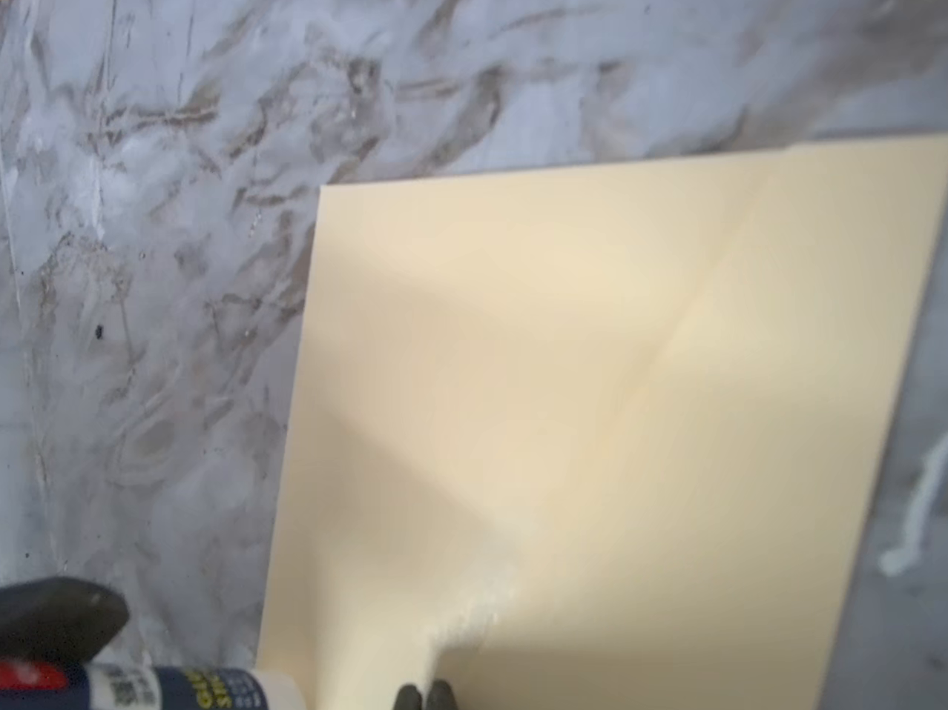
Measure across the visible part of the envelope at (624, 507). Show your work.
Real span ≈ 11.0 cm
Edge pixels: (284, 461), (858, 540)
Apparent span = √((858 - 284)² + (540 - 461)²) = 579 px
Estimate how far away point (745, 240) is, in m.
0.07
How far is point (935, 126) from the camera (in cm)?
6.0
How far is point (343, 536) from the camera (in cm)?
11.5
